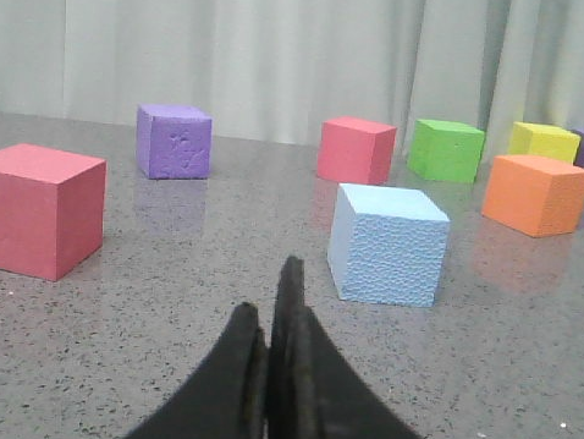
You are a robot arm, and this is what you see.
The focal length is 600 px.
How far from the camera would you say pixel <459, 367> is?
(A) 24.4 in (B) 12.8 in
(B)
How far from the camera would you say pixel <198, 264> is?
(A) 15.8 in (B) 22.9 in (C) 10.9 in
(A)
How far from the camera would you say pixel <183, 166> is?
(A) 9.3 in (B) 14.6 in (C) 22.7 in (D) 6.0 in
(C)
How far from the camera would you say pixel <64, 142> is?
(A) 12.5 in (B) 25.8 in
(B)
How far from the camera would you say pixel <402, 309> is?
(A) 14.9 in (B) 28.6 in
(A)
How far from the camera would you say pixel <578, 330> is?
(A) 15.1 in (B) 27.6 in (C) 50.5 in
(A)
